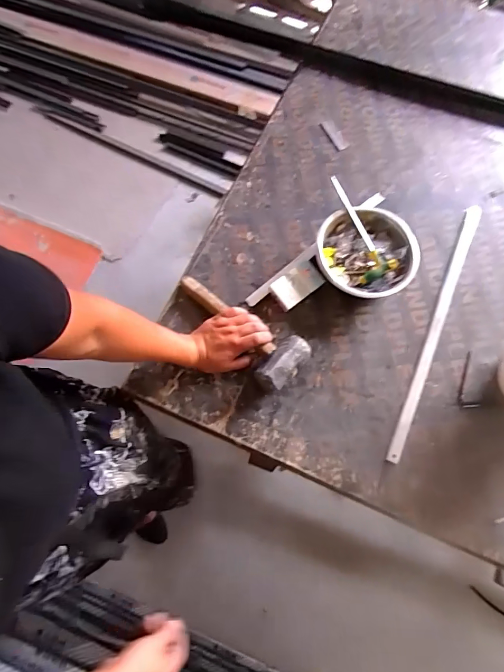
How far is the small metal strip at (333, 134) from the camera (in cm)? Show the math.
Edge pixels: (323, 121), (344, 150)
Physical span: about 7.6 cm
Apparent span = sqrt((344 - 323)^2 + (150 - 121)^2) = 36 px
Focal length: about 390 px
Distance = focal length * physical span / apparent span = 390 * 7.6 / 36 = 82.3 cm
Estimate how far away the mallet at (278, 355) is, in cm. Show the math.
Edge pixels: (185, 276), (290, 381)
Physical span: about 26.1 cm
Apparent span = sqrt((290 - 185)^2 + (381 - 276)^2) = 148 px
Distance = focal length * physical span / apparent span = 390 * 26.1 / 148 = 68.8 cm
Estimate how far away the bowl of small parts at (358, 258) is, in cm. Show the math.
Edge pixels: (315, 252), (420, 252)
Physical span: about 19.4 cm
Apparent span = 420 - 315 = 105 px
Distance = focal length * physical span / apparent span = 390 * 19.4 / 105 = 72.1 cm
